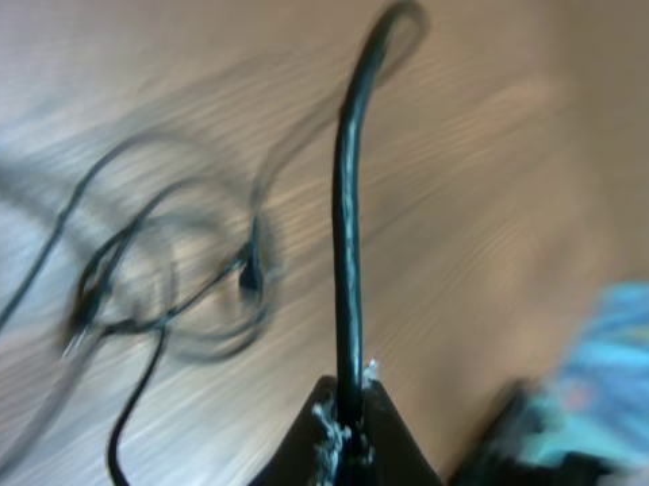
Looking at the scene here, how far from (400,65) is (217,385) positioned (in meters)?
0.390

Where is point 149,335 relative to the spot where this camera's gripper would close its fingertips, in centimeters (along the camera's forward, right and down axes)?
(22.6, -13.0, 3.2)

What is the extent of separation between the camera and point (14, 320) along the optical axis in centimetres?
27.7

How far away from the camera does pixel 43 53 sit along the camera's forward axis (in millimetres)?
297

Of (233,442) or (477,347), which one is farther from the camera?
(477,347)

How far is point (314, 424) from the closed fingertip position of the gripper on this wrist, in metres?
0.027

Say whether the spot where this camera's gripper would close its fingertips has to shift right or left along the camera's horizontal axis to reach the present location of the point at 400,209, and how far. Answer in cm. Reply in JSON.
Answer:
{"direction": "right", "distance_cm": 7.9}

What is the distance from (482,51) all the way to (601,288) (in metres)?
0.495

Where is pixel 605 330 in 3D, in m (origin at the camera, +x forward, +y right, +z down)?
(0.910, 0.612, 0.190)

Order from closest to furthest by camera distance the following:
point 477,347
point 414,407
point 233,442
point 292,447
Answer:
point 292,447
point 233,442
point 414,407
point 477,347

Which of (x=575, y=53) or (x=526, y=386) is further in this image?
(x=575, y=53)

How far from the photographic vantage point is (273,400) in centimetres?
37.3

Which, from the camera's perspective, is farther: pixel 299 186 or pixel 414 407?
pixel 414 407

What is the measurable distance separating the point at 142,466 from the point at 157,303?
112 mm

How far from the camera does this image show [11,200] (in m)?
0.281

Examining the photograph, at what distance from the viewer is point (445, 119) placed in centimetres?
54.1

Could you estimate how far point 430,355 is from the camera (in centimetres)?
49.1

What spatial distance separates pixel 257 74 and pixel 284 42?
4.9 cm

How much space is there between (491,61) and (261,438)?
0.573m

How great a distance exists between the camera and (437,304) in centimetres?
50.5

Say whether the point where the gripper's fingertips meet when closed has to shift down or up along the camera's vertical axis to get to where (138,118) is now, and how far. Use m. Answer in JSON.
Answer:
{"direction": "up", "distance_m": 0.125}

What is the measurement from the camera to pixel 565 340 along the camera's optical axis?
684 mm

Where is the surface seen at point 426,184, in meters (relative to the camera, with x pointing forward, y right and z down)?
(0.510, 0.121, -0.069)

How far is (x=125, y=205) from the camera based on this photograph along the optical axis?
12.53 inches

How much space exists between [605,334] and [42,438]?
1015mm

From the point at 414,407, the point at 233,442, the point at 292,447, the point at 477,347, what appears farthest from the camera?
the point at 477,347

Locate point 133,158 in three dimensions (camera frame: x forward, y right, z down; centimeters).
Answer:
(32.5, -13.6, -6.1)
